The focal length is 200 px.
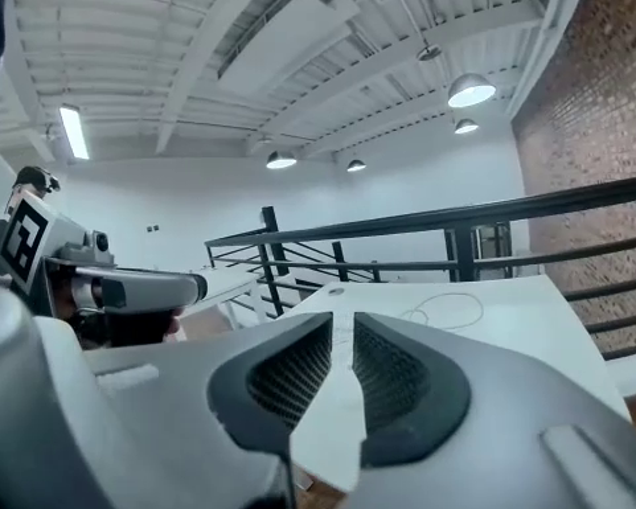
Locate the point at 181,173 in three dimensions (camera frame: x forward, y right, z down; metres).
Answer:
(3.255, -2.616, -1.396)

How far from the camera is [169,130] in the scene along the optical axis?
87.42 inches

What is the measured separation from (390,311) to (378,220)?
1.454ft

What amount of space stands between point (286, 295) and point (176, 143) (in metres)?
3.428

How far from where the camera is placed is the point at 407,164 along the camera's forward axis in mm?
4813

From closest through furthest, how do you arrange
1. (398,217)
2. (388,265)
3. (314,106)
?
(398,217) < (388,265) < (314,106)

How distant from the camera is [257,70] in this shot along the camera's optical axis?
4.833 feet

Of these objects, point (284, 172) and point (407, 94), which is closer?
point (407, 94)

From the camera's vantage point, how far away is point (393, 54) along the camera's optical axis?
1501 millimetres

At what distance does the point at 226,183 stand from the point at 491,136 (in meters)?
6.312

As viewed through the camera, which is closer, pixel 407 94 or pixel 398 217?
pixel 398 217

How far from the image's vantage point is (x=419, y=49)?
1.293 meters

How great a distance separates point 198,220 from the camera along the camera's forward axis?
360.7cm

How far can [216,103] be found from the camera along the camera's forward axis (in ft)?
7.558

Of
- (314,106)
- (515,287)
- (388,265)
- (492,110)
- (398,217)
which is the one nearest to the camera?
(515,287)

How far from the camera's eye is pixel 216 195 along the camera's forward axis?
12.394ft

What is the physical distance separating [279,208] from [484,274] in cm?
574.6

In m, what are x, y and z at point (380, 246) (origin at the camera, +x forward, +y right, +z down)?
(6.064, 1.939, -0.218)

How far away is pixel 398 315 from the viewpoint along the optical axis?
0.513m

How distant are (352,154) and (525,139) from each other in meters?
4.822

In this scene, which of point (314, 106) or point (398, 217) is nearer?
point (398, 217)

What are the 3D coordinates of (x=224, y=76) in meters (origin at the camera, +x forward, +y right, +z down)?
(1.439, -1.017, -1.702)

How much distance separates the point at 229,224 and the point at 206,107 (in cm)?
226.8
